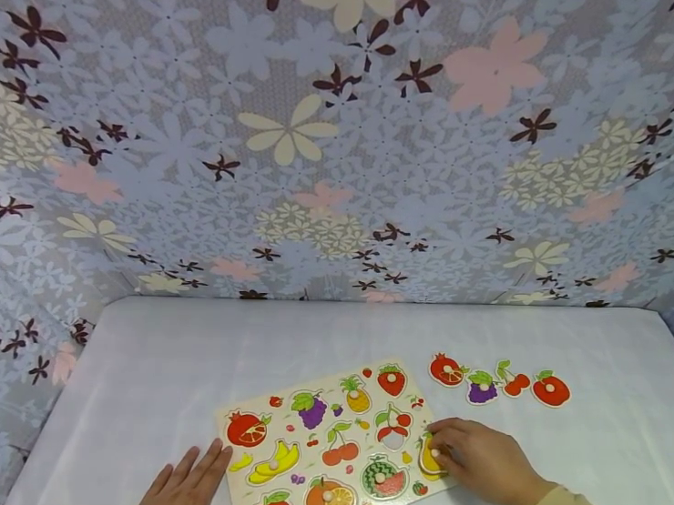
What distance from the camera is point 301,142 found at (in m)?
0.45

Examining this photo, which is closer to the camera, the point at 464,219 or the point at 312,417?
the point at 464,219

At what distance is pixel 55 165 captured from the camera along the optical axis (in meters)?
0.52

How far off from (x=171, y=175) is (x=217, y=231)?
117mm

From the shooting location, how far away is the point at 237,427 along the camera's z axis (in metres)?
0.62

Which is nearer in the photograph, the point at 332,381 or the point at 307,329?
the point at 332,381

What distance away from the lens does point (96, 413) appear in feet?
2.09

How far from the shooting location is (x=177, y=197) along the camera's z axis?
0.54 metres

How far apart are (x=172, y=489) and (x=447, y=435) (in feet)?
1.13

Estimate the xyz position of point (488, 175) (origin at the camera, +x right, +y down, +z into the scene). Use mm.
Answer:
(169, -95, 485)

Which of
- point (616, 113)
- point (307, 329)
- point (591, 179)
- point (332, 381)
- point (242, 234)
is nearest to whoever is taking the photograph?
point (616, 113)

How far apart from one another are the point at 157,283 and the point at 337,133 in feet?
1.57

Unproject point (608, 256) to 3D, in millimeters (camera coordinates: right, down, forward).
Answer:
(415, 6, 646)

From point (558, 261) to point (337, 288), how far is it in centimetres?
35.7

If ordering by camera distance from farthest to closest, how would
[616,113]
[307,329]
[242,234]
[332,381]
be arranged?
[307,329]
[332,381]
[242,234]
[616,113]

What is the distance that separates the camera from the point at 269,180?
50.1 cm

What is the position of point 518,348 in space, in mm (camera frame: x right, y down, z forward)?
(310, 181, 721)

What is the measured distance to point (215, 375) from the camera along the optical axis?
0.69 metres

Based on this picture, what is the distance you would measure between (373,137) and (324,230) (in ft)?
0.58

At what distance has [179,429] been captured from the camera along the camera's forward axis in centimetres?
61.8

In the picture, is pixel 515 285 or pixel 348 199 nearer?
pixel 348 199

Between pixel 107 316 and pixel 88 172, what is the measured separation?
13.97 inches

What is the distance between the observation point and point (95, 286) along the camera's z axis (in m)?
0.75
